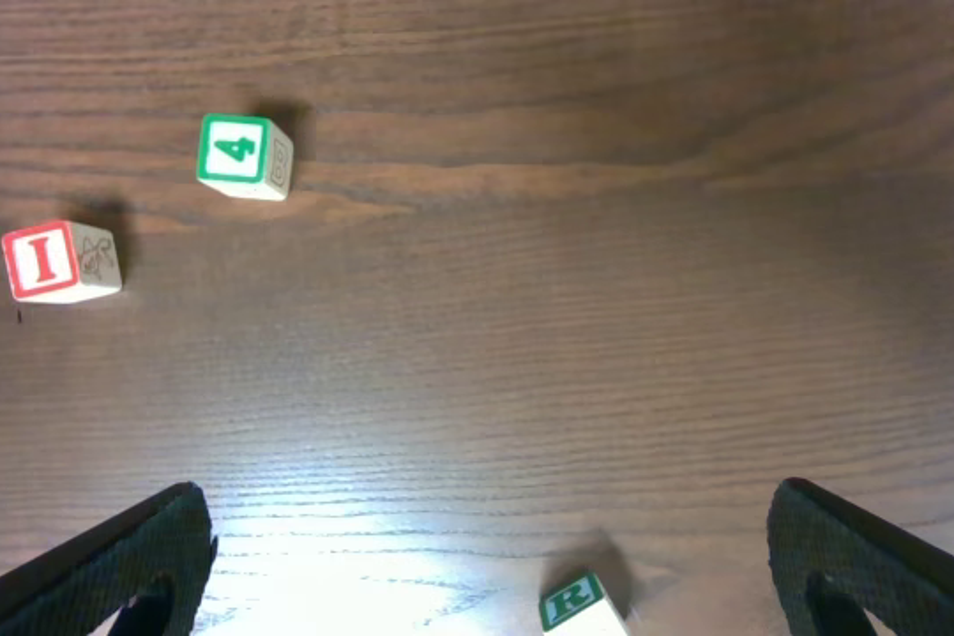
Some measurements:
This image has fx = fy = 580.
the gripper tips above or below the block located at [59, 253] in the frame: below
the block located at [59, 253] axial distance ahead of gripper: 16 cm
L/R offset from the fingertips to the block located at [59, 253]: left: 18 cm
